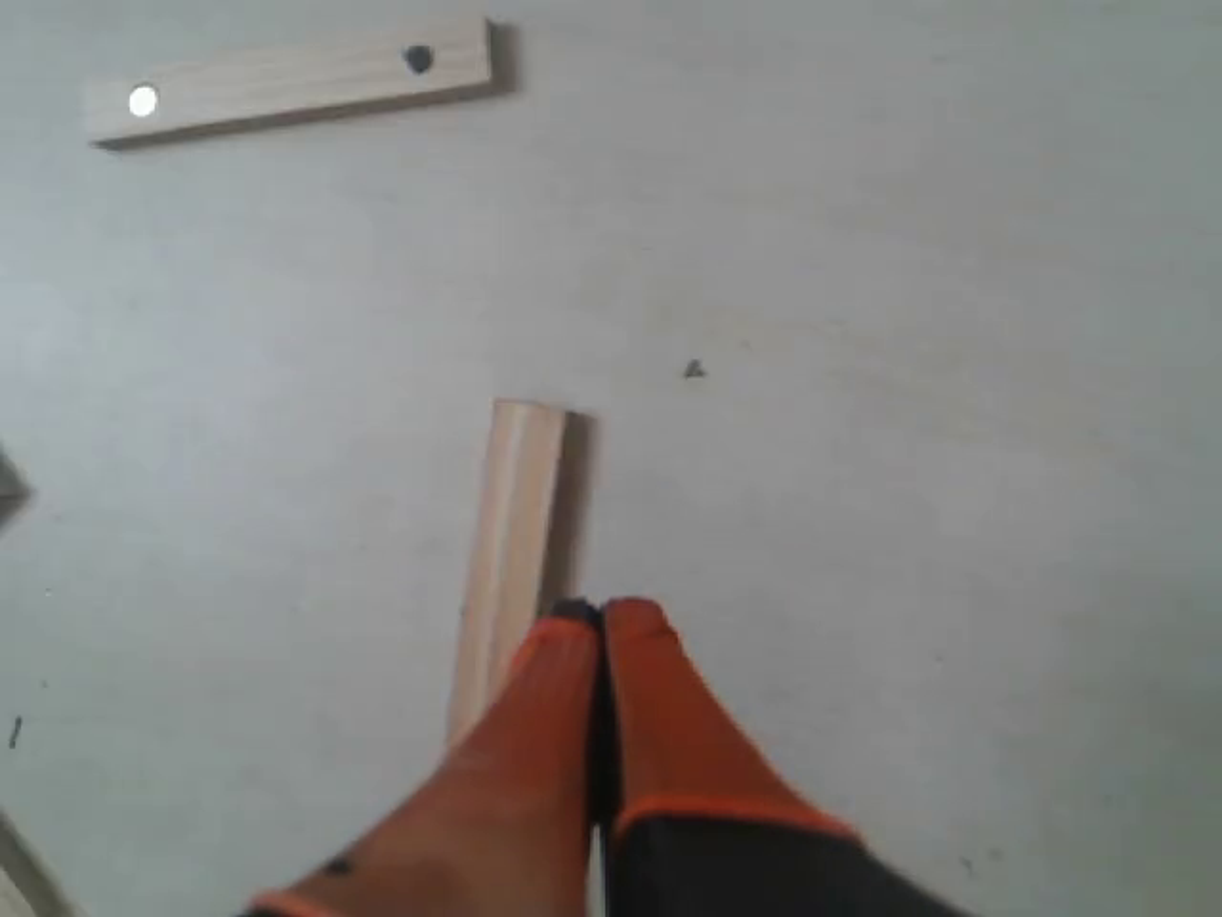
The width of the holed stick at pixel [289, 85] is 1.9 centimetres.
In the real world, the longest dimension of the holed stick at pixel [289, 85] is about 11.1 centimetres.
